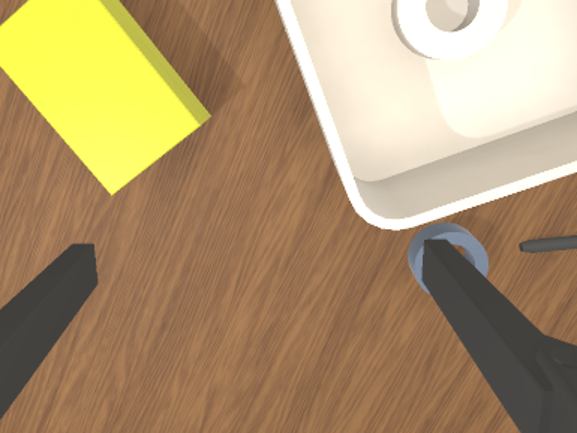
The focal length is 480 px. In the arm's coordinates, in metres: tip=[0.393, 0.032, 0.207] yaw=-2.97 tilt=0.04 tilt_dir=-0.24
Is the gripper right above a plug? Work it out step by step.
Plug: at (568, 243)
Spot straight below the gripper: (275, 130)
Offset right in the image ≈ 0.203 m
Offset up in the image ≈ -0.079 m
Image right, in the arm's axes = (cos(yaw), sin(yaw)) = (cos(-2.97), sin(-2.97)) = (-0.985, -0.171)
Image up, in the arm's axes = (-sin(yaw), cos(yaw)) = (0.171, -0.985)
Move = offset right × image right + offset up × image up = 0.203 × (-0.985, -0.171) + (-0.079) × (0.171, -0.985) = (-0.213, 0.043) m
Goal = tip + move = (0.393, 0.032) + (-0.213, 0.043) = (0.180, 0.075) m
Length of the move = √((-0.213)² + 0.043²) = 0.217 m
Lined up (within 0.02 m)? 0.217 ≥ 0.02, so no
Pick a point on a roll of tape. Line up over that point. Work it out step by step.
Roll of tape: at (454, 237)
Spot straight below the gripper: (275, 130)
Offset right in the image ≈ 0.121 m
Offset up in the image ≈ -0.071 m
Image right, in the arm's axes = (cos(yaw), sin(yaw)) = (cos(-2.97), sin(-2.97)) = (-0.985, -0.171)
Image up, in the arm's axes = (-sin(yaw), cos(yaw)) = (0.171, -0.985)
Move = offset right × image right + offset up × image up = 0.121 × (-0.985, -0.171) + (-0.071) × (0.171, -0.985) = (-0.131, 0.049) m
Goal = tip + move = (0.393, 0.032) + (-0.131, 0.049) = (0.262, 0.081) m
Length of the move = √((-0.131)² + 0.049²) = 0.140 m
Lined up already (within 0.02 m)? 0.140 ≥ 0.02, so no
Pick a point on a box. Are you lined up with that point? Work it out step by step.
Box: at (96, 77)
Spot straight below the gripper: (275, 130)
Offset right in the image ≈ -0.105 m
Offset up in the image ≈ 0.040 m
Image right, in the arm's axes = (cos(yaw), sin(yaw)) = (cos(-2.97), sin(-2.97)) = (-0.985, -0.171)
Image up, in the arm's axes = (-sin(yaw), cos(yaw)) = (0.171, -0.985)
Move = offset right × image right + offset up × image up = -0.105 × (-0.985, -0.171) + 0.040 × (0.171, -0.985) = (0.110, -0.021) m
Goal = tip + move = (0.393, 0.032) + (0.110, -0.021) = (0.503, 0.011) m
Length of the move = √(0.110² + (-0.021)²) = 0.112 m
Lined up (within 0.02 m)? 0.112 ≥ 0.02, so no
